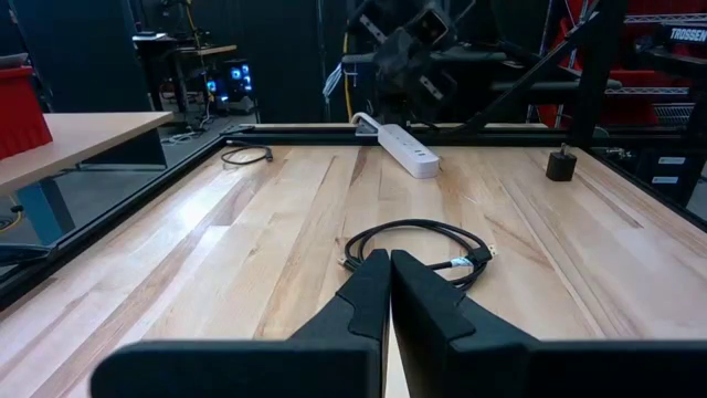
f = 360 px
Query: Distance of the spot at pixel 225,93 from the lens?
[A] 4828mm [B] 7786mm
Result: A
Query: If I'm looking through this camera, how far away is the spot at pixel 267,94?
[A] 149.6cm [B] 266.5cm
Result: B
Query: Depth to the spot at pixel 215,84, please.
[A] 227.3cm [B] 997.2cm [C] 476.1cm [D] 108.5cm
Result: C
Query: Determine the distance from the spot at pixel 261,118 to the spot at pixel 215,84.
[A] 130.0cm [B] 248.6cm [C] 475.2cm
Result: B
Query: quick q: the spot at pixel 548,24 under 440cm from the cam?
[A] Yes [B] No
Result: A
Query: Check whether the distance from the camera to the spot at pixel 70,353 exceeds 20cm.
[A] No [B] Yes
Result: B
